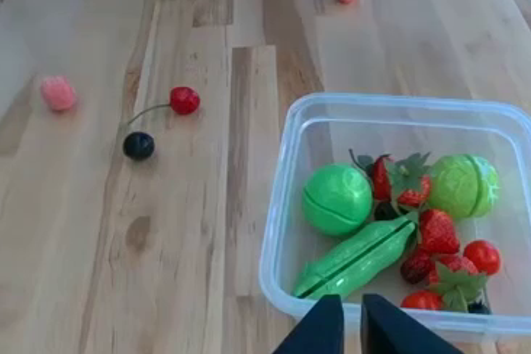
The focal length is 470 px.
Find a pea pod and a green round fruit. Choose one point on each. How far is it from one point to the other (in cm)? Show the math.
Pea pod: pixel (370, 251), depth ≈ 34.1 cm
Green round fruit: pixel (338, 190), depth ≈ 36.1 cm
Difference in the image plane ≈ 5.1 cm
Depth difference = 36.1 − 34.1 = 2.0 cm
Distance = √(difference in the image plane² + depth difference²) = √(5.1² + 2.0²) = 5.5 cm
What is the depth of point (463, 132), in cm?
38.8
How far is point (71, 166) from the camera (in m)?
0.434
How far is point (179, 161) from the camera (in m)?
0.435
